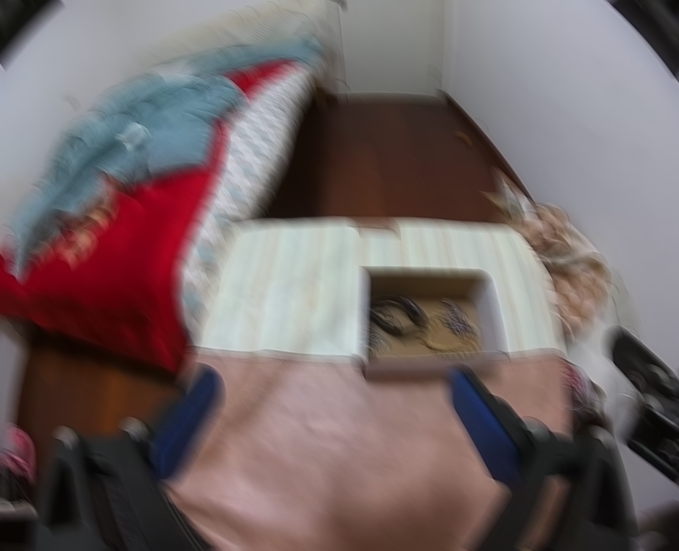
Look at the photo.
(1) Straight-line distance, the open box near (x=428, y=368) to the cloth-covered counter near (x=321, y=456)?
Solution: The distance is about 16.9 centimeters.
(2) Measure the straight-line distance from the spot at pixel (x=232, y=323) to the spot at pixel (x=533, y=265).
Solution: That's roughly 52.1 centimeters.
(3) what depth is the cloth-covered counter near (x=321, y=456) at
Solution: Roughly 28.4 centimeters from the viewpoint.
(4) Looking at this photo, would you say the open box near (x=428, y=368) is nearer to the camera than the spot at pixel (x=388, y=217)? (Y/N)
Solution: Y
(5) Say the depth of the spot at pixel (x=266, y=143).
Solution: That's 69.7 centimeters.
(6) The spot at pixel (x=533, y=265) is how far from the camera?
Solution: Depth: 41.6 centimeters.
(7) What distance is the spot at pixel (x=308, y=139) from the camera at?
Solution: The spot at pixel (x=308, y=139) sits about 155.5 centimeters away.
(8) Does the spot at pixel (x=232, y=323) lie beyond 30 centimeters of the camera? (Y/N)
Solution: Y
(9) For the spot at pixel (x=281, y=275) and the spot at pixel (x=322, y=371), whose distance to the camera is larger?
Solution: The spot at pixel (x=281, y=275) is the farther one.
